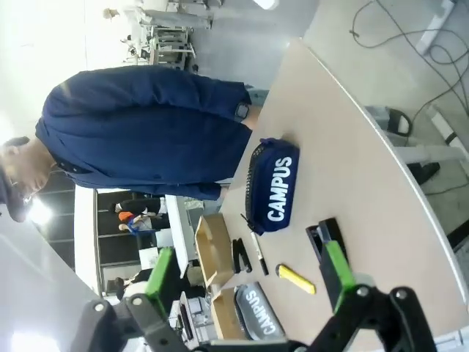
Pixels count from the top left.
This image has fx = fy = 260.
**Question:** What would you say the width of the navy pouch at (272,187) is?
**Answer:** I'd put it at 10.5 centimeters.

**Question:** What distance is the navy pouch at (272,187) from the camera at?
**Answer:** About 55.5 centimeters.

